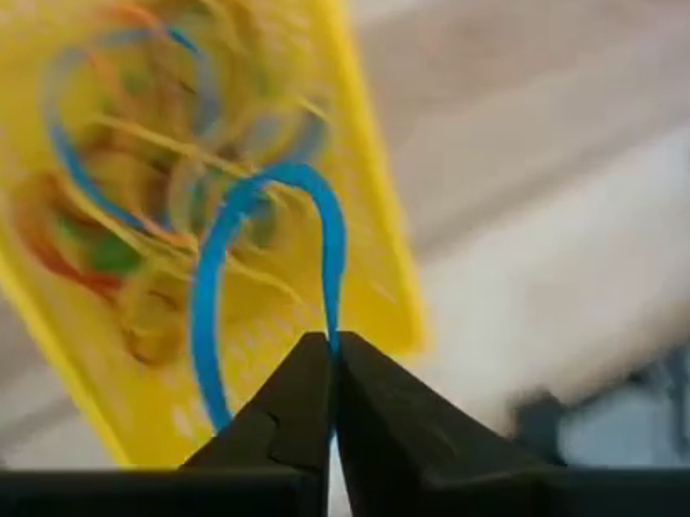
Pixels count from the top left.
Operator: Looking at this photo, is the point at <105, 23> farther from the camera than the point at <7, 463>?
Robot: No.
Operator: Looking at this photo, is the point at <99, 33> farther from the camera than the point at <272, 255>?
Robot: No.
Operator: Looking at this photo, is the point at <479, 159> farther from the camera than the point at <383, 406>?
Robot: Yes.
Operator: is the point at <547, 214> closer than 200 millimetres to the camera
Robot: No.
